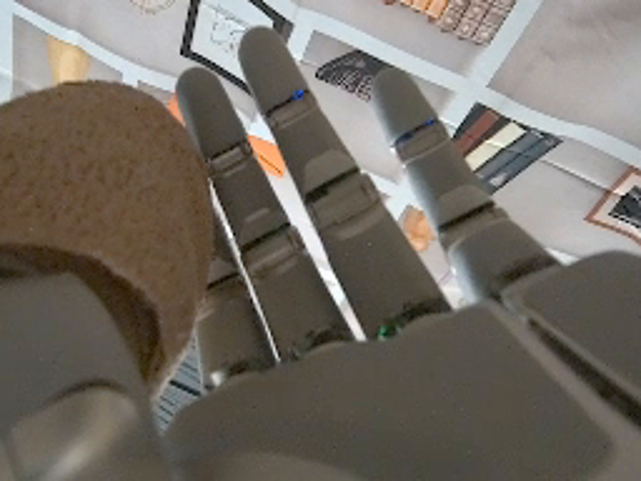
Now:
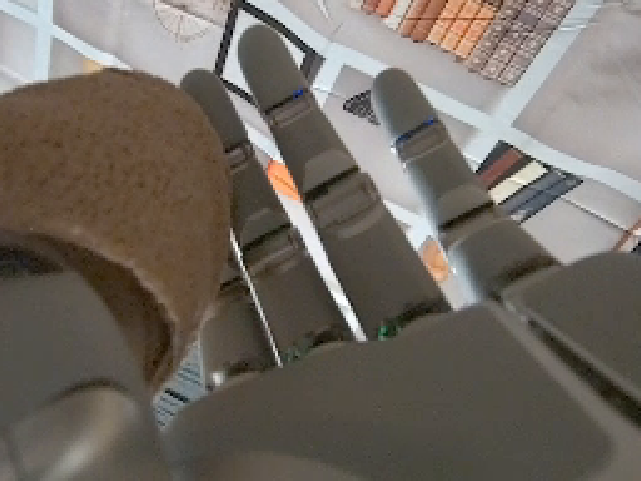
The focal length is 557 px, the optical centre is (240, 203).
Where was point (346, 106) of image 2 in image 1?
[320, 74]
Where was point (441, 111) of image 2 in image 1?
[419, 78]
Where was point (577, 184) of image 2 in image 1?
[555, 144]
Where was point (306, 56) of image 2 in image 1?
[275, 22]
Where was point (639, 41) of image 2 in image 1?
out of view
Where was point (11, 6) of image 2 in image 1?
out of view
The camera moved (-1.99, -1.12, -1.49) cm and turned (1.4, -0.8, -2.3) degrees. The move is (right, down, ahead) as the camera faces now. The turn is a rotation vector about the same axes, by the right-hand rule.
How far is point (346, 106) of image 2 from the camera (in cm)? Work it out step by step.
Same point in image 1: (320, 74)
Lens distortion: small, but non-square pixels can throw off triangulation
Estimated depth ≈ 61.7 cm
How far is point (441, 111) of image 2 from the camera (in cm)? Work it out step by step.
Same point in image 1: (419, 78)
Lens distortion: small, but non-square pixels can throw off triangulation
Estimated depth ≈ 59.5 cm
